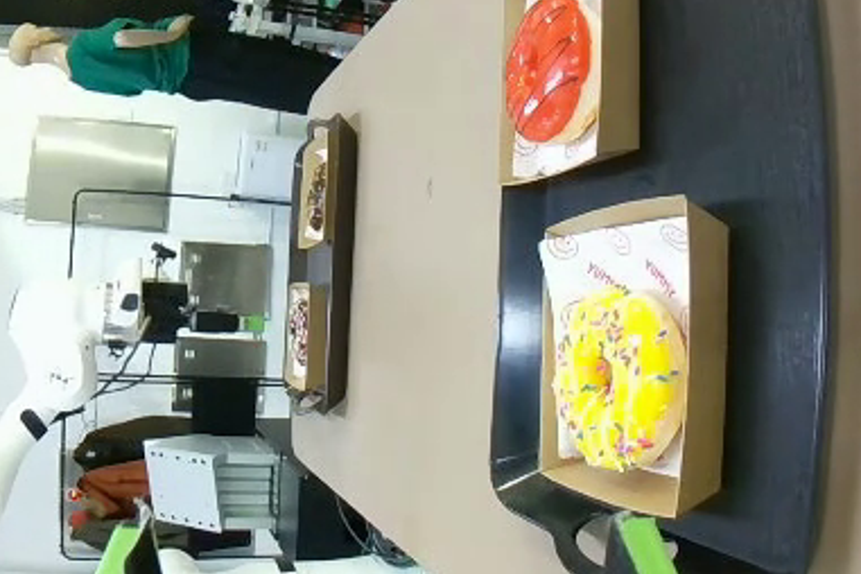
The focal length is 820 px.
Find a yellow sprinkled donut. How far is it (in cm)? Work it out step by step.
Position in the image: (620, 349)
Edge pixels: (615, 468), (624, 292)
Size in pixels = sqrt((624 - 615)^2 + (468 - 292)^2) = 176 px
Actual size: about 8.7 cm
Distance = focal length * actual size / size in pixels = 820 * 8.7 / 176 = 40.5 cm
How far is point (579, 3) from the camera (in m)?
0.443
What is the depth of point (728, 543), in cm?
34.8
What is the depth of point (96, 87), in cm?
294.3
